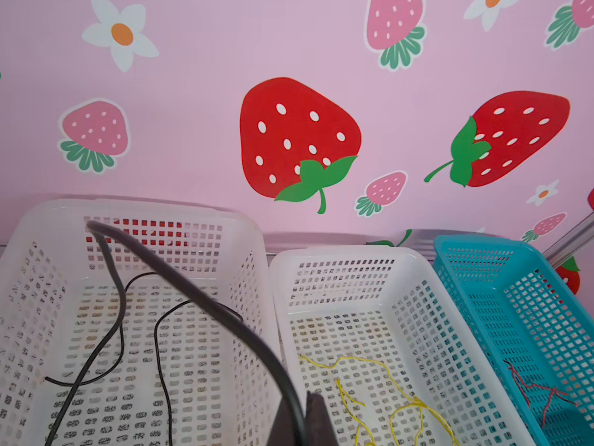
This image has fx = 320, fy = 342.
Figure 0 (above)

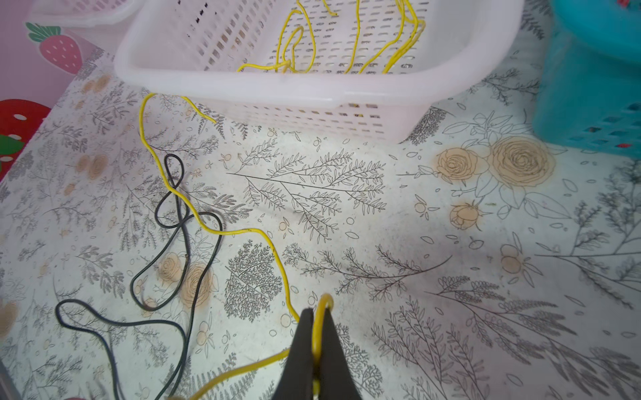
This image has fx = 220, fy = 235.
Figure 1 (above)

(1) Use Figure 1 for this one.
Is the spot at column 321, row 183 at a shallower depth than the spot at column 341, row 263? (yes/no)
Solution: No
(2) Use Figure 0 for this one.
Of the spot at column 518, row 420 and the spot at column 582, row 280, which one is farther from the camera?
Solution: The spot at column 582, row 280
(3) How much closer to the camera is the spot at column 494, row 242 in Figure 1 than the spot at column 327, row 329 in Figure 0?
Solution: 13.1 inches
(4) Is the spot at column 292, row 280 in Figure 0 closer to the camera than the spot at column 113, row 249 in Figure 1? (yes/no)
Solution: No
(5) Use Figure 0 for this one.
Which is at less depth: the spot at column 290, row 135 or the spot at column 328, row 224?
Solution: The spot at column 290, row 135
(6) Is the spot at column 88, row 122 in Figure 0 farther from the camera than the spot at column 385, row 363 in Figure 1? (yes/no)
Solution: Yes
